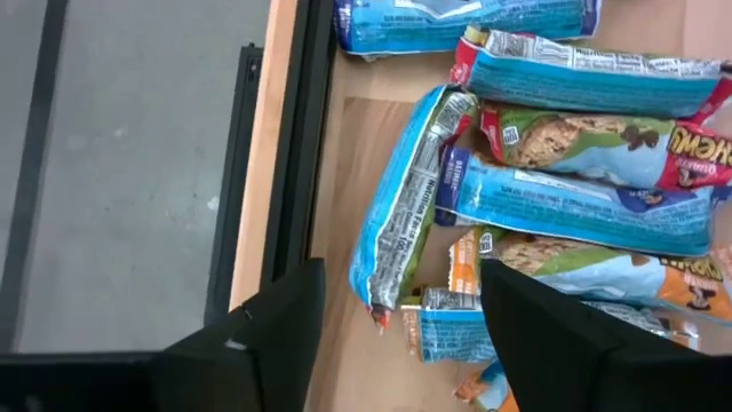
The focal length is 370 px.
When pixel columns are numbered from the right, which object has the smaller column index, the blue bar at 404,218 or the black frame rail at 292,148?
The blue bar

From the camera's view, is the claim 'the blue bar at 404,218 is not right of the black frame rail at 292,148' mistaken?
Yes

